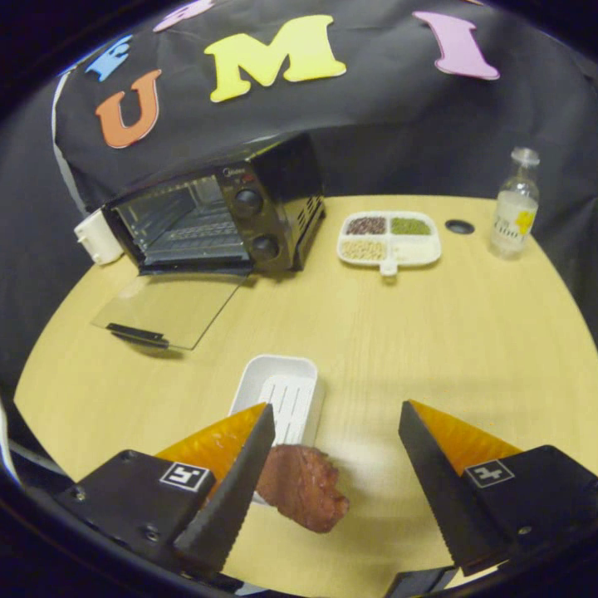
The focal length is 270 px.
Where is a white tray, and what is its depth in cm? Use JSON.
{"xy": [414, 250], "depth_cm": 37.8}
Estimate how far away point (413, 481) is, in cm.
16.6
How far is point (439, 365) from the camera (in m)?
0.255
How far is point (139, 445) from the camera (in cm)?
19.4
